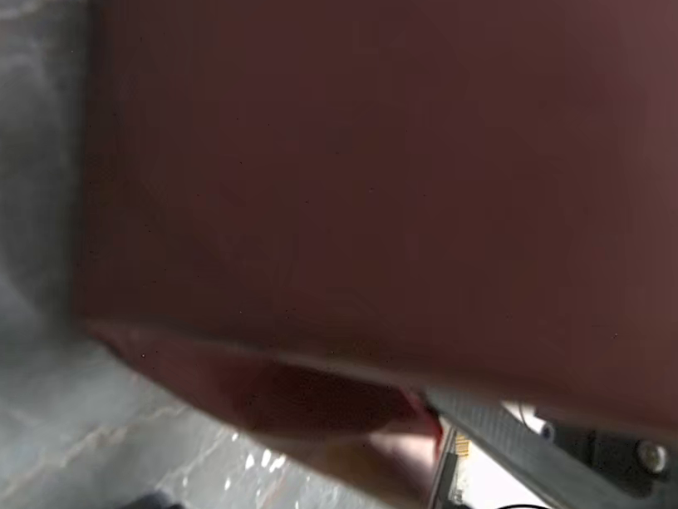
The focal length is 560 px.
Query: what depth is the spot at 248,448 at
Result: Roughly 0.124 metres
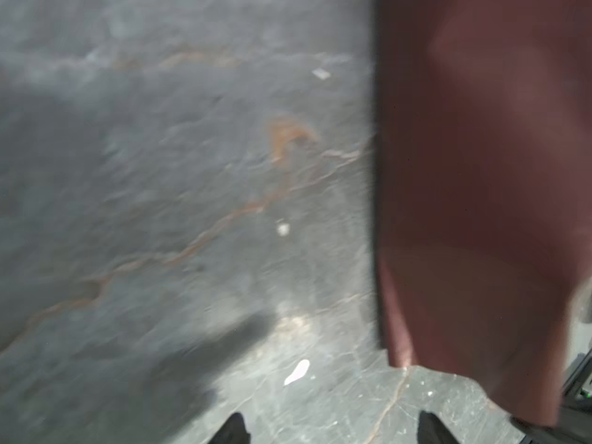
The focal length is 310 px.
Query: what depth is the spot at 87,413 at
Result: Roughly 0.087 metres
